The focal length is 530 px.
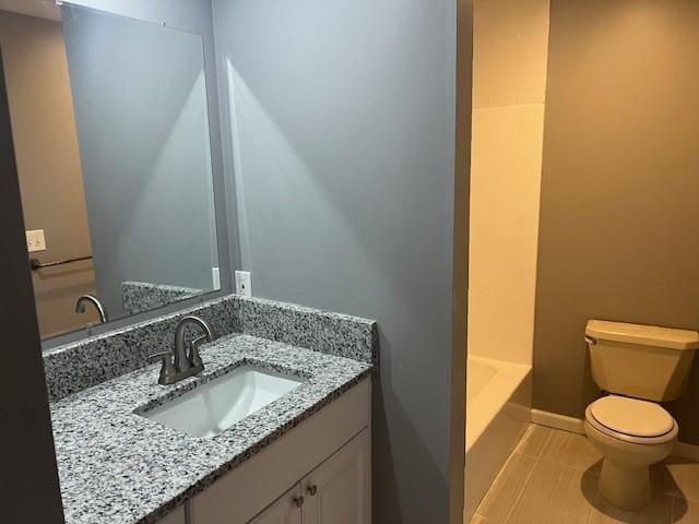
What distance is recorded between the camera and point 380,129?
5.17 feet

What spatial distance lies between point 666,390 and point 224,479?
2.23m

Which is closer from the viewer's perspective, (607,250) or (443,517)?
(443,517)

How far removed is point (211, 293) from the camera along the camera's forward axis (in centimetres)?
195

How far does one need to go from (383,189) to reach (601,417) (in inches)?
59.3

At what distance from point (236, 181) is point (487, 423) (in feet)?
4.97

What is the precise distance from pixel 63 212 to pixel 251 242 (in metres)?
0.62

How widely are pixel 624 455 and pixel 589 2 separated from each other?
209 cm

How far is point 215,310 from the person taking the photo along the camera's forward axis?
1.91m

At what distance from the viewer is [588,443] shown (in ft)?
9.27

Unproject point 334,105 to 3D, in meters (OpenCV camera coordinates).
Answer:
(-0.05, -0.49, 1.64)

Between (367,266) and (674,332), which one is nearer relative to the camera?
(367,266)

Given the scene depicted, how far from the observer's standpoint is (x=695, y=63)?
92.6 inches

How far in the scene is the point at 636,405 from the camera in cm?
238

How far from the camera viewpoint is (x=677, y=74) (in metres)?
2.39

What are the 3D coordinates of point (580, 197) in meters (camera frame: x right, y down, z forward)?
(1.18, -0.33, 2.69)

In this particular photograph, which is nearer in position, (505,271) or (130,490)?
(130,490)

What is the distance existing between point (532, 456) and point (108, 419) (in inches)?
85.4

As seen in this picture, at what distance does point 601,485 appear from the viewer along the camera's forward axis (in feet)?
7.88

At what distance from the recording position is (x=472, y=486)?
7.30ft

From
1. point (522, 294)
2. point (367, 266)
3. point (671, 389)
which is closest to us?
point (367, 266)

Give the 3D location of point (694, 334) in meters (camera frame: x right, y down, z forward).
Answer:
(1.63, 0.34, 2.49)

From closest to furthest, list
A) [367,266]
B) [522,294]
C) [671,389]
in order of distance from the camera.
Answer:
[367,266] < [671,389] < [522,294]
